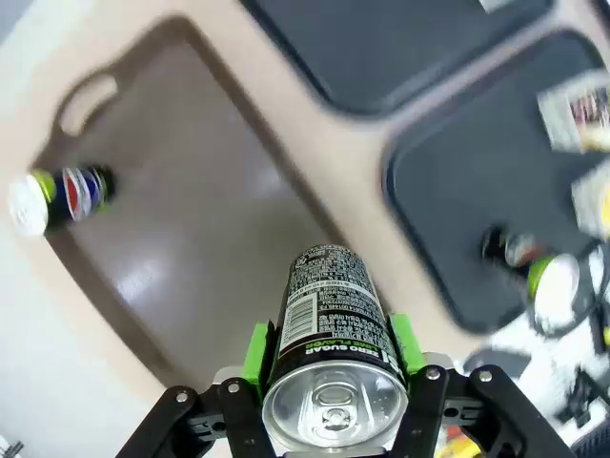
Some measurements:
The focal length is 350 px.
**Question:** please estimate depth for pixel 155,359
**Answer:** Close to 385 mm.

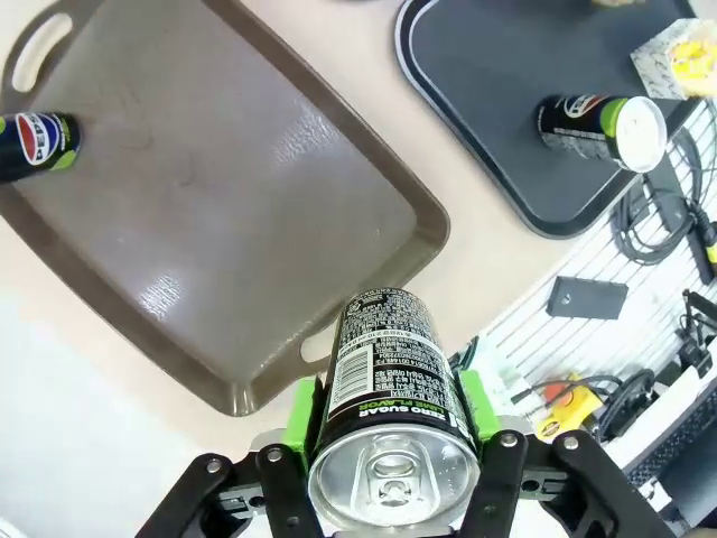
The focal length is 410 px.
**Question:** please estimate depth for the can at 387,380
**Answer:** Close to 122 mm.

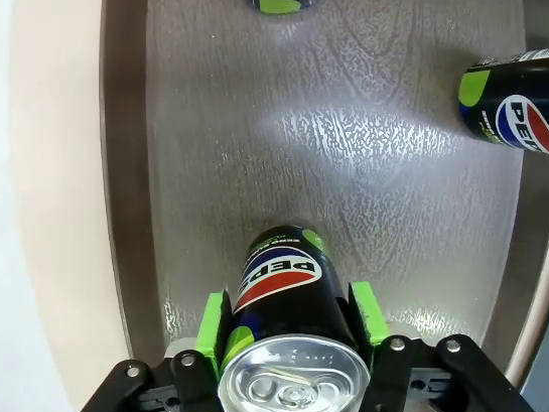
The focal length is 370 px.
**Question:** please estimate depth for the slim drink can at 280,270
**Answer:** Close to 146 mm.

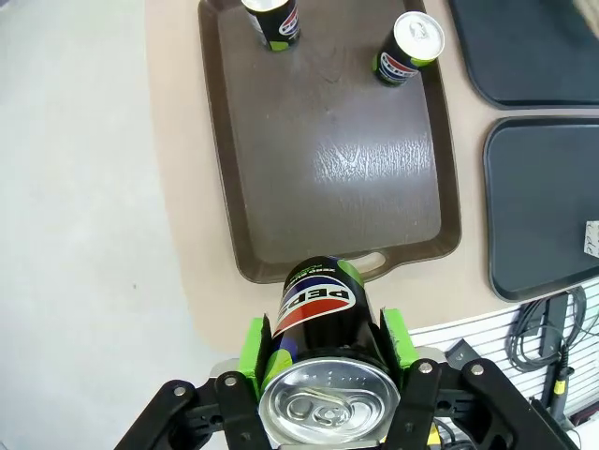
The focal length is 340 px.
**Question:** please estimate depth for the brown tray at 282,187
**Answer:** Close to 422 mm.

